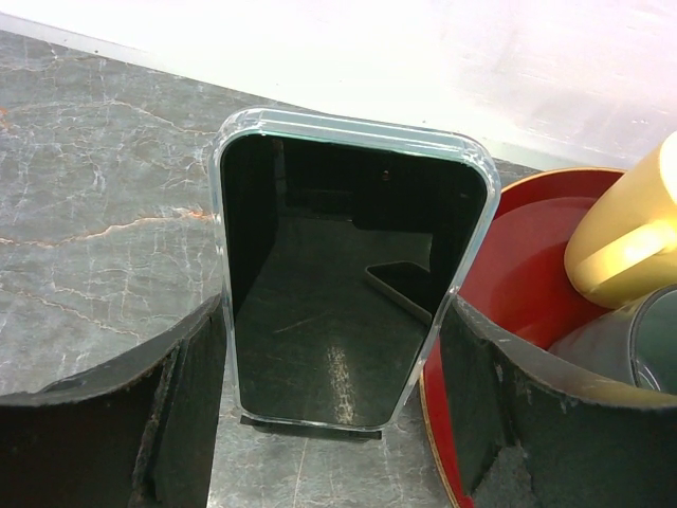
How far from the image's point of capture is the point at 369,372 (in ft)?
0.53

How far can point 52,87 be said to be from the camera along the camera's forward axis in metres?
0.32

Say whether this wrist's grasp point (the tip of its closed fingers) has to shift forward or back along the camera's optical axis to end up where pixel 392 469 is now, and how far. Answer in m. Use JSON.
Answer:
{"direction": "forward", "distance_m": 0.078}

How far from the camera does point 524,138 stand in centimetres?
34.4

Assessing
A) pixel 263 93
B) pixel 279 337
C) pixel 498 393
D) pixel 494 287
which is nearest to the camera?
pixel 498 393

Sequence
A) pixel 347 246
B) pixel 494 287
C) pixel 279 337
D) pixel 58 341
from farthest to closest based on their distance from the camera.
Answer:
1. pixel 494 287
2. pixel 58 341
3. pixel 279 337
4. pixel 347 246

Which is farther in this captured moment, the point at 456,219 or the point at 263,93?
the point at 263,93

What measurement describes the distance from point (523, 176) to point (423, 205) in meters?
0.25

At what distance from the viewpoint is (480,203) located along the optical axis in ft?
0.35

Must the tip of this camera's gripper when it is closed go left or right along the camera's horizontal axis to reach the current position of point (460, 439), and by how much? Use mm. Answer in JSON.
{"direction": "right", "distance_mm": 36}

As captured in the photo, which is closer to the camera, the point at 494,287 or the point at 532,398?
the point at 532,398

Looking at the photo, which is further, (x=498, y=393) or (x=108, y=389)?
(x=498, y=393)

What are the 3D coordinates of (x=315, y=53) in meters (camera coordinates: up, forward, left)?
(0.159, 0.324, 0.022)

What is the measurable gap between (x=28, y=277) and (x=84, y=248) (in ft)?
0.12

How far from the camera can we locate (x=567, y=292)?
11.06 inches

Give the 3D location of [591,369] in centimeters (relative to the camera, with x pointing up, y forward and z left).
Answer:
(-5.4, 19.5, -11.7)

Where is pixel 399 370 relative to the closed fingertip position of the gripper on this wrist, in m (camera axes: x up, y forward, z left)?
(-0.026, 0.012, -0.023)

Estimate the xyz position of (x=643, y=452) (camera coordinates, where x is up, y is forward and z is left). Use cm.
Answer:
(-2.5, 5.3, -3.8)

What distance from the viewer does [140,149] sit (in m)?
0.30

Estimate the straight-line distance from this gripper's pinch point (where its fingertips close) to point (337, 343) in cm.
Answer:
1.3

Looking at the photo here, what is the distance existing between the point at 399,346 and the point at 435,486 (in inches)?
4.84

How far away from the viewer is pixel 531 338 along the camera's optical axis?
0.26m

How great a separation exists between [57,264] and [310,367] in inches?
7.68

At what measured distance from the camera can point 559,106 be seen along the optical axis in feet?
1.03

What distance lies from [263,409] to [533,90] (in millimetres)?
289

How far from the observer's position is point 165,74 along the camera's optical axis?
0.33m

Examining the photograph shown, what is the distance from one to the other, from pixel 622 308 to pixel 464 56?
0.20 metres
